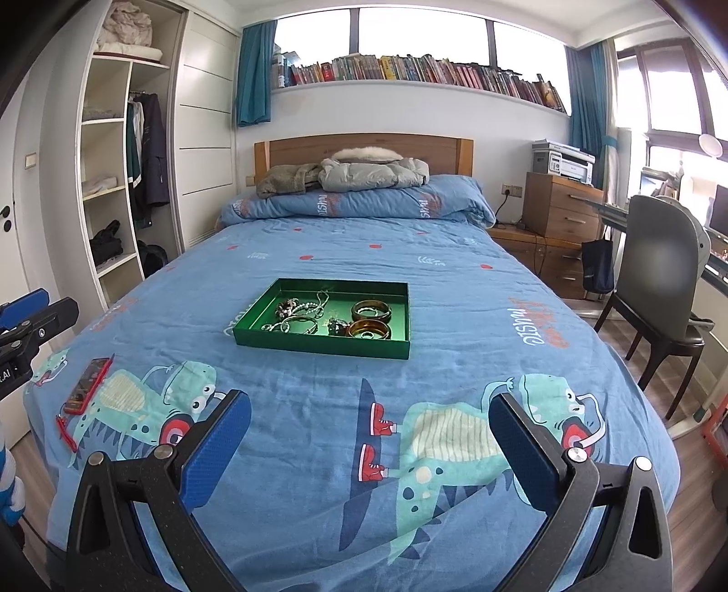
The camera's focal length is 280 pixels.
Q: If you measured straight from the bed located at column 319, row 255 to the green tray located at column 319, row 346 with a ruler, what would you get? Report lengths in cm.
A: about 50.1 centimetres
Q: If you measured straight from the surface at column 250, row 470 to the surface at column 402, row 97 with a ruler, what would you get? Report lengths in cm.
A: about 212.1 centimetres
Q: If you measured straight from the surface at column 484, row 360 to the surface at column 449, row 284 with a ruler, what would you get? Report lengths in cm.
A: about 30.8 centimetres
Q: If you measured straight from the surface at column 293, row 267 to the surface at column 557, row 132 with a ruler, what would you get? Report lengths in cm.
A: about 219.9 centimetres
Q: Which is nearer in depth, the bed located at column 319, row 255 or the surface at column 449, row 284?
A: the surface at column 449, row 284
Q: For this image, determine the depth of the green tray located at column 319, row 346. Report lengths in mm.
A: about 434 millimetres
